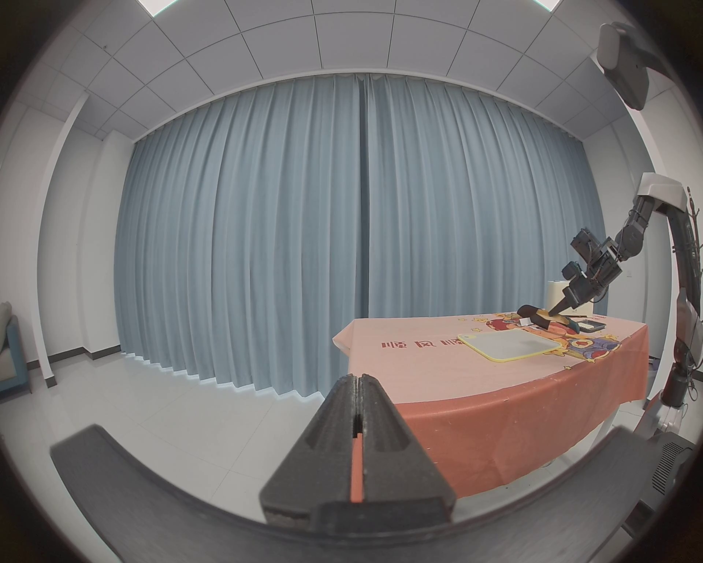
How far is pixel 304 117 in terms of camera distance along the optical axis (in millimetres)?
1295

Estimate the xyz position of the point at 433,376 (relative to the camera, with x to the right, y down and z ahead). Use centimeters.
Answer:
(15.2, 17.5, 30.9)

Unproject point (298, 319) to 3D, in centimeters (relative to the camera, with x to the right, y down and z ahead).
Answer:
(-36.2, 27.5, 131.2)

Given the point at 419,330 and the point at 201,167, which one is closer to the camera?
the point at 419,330

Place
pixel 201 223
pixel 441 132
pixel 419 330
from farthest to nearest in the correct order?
pixel 201 223, pixel 441 132, pixel 419 330

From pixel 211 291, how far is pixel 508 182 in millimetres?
2623

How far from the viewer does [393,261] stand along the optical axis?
1291mm

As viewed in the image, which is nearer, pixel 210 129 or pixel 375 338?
pixel 375 338

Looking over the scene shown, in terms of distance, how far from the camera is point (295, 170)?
1.310m

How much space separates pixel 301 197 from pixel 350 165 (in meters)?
0.435

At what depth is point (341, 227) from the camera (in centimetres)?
128.8

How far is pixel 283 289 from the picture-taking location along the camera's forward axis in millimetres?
1346

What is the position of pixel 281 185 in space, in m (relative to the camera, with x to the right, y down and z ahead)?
(-0.519, -0.726, 1.302)

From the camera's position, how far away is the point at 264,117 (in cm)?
129.1

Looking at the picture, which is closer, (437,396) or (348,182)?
(437,396)

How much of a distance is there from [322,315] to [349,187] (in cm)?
93.0

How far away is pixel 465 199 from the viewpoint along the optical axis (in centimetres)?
125.1

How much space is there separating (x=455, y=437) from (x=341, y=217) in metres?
1.291

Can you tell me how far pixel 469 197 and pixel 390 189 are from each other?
2.070 ft

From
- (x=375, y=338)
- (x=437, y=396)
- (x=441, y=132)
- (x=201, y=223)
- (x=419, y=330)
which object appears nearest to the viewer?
(x=437, y=396)

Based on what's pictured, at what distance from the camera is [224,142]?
1.317 meters

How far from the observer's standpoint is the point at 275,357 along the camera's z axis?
4.348 feet

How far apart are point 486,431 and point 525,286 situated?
1.648 meters
